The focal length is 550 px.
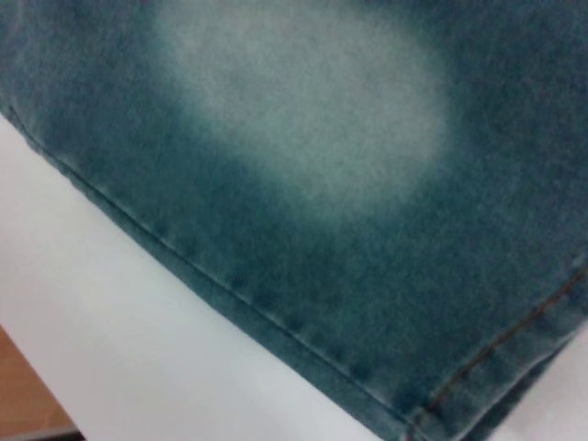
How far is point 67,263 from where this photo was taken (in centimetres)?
30.2

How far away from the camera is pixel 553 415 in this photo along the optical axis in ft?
0.652

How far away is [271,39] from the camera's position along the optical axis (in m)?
0.273

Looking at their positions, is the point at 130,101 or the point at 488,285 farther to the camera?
the point at 130,101

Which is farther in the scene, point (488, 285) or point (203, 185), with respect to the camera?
point (203, 185)

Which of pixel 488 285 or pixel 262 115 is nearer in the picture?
pixel 488 285

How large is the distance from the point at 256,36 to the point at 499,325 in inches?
6.92

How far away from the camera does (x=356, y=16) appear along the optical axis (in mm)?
257

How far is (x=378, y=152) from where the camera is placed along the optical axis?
24.1 centimetres

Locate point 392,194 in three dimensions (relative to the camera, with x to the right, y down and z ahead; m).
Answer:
(0.039, -0.012, 0.235)

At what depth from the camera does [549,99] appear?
217 mm

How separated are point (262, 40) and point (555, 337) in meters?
0.186

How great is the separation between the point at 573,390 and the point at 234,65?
8.09 inches

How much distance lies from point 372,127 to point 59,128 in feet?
0.601

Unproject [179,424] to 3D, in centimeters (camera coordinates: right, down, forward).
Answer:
(-5.6, 9.3, 25.8)

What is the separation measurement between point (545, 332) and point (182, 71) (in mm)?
211

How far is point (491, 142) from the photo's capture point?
223 millimetres

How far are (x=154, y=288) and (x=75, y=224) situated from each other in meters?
0.065

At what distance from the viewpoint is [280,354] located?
241 millimetres

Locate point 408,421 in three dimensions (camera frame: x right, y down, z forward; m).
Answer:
(0.041, 0.076, 0.214)

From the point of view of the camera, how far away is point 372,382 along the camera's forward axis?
22.3 cm
